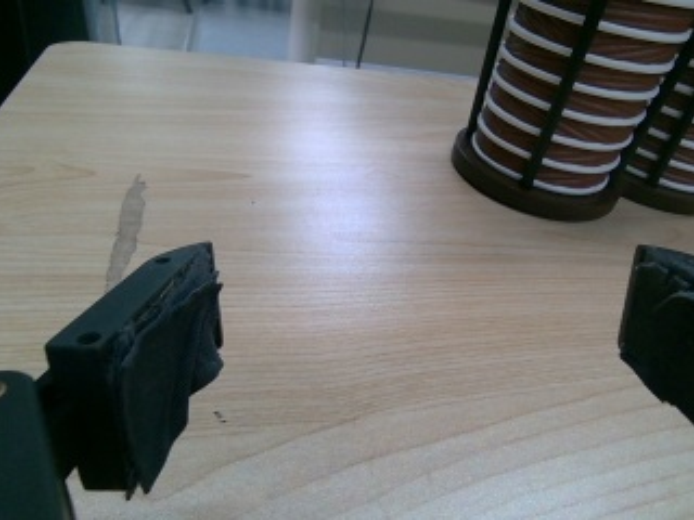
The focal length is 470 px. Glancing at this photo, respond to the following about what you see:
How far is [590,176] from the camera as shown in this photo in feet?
0.829

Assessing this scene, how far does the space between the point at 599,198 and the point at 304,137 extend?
18.0 centimetres

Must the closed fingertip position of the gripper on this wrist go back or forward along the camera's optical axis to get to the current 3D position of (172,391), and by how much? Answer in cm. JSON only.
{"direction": "back", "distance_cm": 3.7}

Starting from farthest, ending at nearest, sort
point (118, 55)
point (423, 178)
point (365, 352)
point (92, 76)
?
point (118, 55), point (92, 76), point (423, 178), point (365, 352)

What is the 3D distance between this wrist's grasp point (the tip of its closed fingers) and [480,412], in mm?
66

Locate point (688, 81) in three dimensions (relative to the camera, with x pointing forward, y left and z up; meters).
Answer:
(0.258, -0.197, 0.103)

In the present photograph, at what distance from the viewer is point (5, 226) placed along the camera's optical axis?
19.2 centimetres

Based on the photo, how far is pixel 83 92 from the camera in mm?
297

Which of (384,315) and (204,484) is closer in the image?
(204,484)

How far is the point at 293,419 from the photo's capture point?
14.3cm

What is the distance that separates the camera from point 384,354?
16.8cm

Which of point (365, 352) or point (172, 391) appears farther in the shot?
point (365, 352)

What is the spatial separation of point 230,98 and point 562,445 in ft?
0.938

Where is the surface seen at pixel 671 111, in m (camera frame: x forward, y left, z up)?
(0.269, -0.194, 0.089)

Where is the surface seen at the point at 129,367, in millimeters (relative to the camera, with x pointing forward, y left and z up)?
(64, 29, -14)

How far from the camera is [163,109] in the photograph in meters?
0.296

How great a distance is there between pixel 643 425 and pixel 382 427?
0.094 m

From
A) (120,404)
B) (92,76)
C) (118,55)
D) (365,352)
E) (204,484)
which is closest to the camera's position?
(120,404)

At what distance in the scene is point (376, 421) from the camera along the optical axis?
0.147 metres

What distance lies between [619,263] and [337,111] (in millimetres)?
208

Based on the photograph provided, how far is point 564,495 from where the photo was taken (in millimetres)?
135

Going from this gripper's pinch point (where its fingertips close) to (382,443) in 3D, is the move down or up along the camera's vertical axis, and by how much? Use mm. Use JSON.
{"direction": "down", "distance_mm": 48}

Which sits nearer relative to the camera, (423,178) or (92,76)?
(423,178)

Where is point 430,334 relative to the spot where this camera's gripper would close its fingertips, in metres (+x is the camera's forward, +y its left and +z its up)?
(0.066, -0.016, -0.021)

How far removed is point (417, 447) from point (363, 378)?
1.14 inches

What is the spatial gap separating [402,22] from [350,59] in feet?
0.666

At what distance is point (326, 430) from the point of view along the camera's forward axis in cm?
14.2
